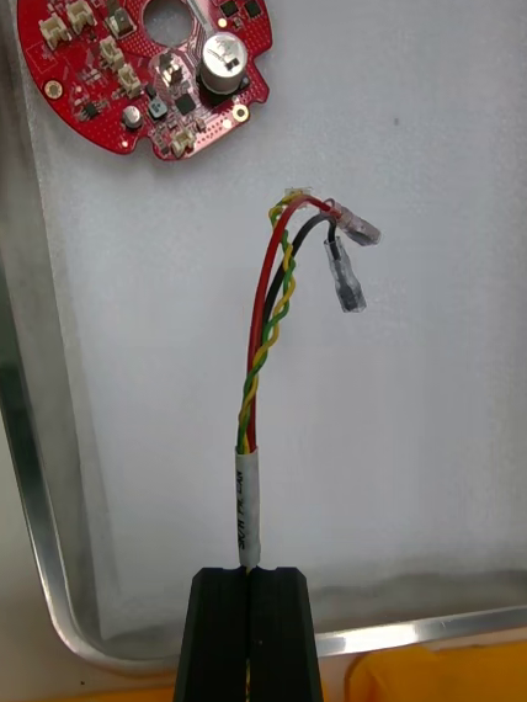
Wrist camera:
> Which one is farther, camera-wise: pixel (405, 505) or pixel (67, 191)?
pixel (405, 505)
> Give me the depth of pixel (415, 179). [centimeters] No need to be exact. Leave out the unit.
20
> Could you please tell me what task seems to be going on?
Handling a wire harness
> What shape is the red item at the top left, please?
It is roughly round, with a hole in the middle and notches along its edge.
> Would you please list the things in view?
Red circuit board, bundle of colored wires with connectors, metal tray, black gripper jaws, orange-yellow items at the bottom edge
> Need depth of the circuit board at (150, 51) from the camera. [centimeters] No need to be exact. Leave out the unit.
18
